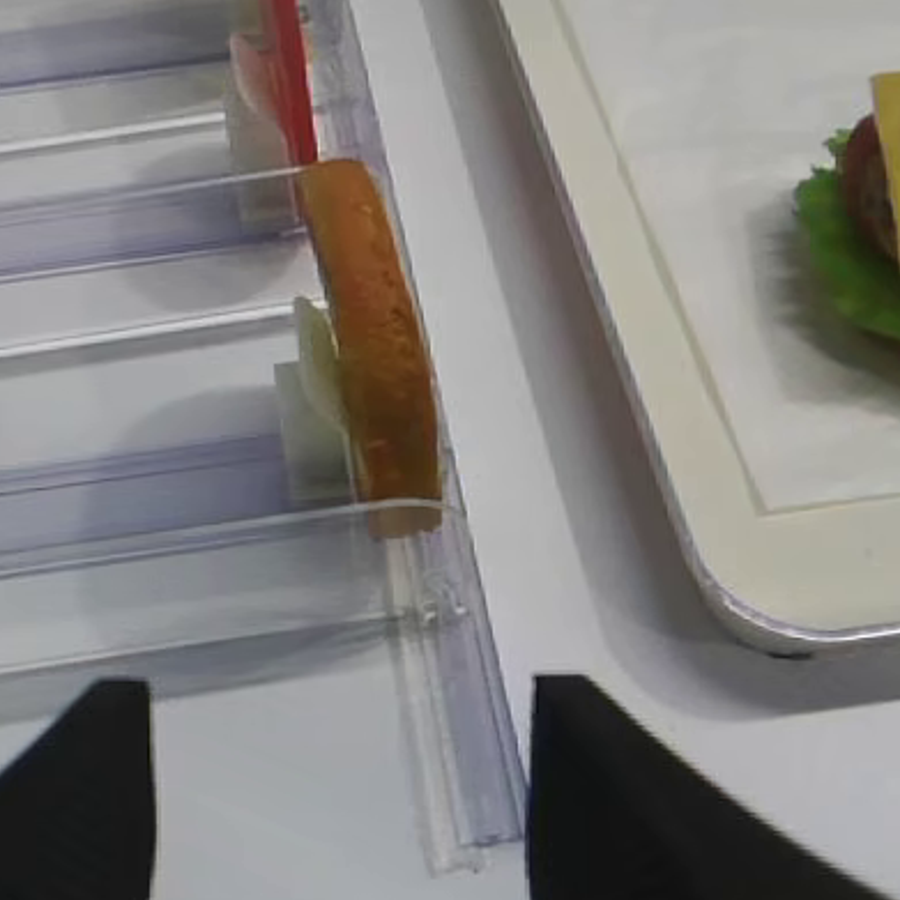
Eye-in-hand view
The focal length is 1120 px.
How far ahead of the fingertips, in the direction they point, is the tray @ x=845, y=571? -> roughly 17.6 centimeters
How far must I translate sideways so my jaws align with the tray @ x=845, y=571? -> right: 14.0 centimeters
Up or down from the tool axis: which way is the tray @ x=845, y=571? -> down
